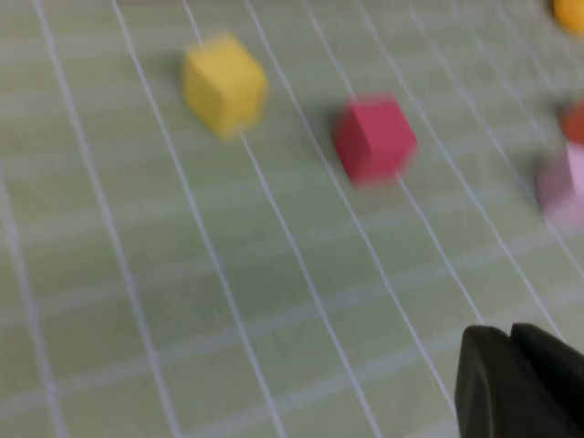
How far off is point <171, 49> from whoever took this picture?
15.0 in
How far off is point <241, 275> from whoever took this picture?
12.2 in
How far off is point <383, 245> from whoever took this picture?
13.7 in
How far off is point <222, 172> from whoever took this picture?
13.5 in
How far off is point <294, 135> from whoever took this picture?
14.8 in
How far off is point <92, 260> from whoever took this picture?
11.5 in
